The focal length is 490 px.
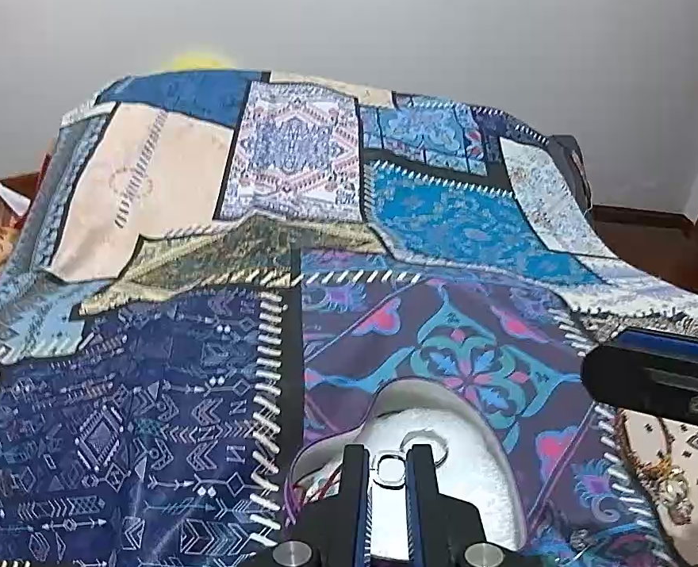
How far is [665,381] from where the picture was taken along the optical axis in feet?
0.357

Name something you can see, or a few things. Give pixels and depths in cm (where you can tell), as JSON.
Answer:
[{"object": "purple heart-shaped jewelry box", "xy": [473, 454], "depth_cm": 20.4}, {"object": "small silver ring", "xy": [388, 464]}, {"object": "patchwork quilt", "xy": [152, 430], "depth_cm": 21.6}]

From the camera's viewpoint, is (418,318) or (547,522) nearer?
(547,522)

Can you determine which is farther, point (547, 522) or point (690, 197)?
point (690, 197)

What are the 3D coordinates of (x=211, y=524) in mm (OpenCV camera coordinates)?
(-62, 102, 186)

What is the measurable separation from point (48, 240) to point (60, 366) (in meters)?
0.220

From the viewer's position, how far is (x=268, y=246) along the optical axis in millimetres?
377

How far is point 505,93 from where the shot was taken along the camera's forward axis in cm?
149.3

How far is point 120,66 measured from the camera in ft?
3.970

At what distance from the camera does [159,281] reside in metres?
0.370

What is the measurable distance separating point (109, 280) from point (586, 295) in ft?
1.405

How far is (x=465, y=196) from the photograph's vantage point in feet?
2.126

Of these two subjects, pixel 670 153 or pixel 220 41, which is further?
pixel 670 153

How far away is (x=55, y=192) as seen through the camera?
468 millimetres

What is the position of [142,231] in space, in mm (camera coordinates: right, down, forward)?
(-216, -58, 476)

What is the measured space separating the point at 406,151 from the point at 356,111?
4.26 inches

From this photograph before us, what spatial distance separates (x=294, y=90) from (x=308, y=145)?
0.135 metres

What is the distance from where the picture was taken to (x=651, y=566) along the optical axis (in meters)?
0.184
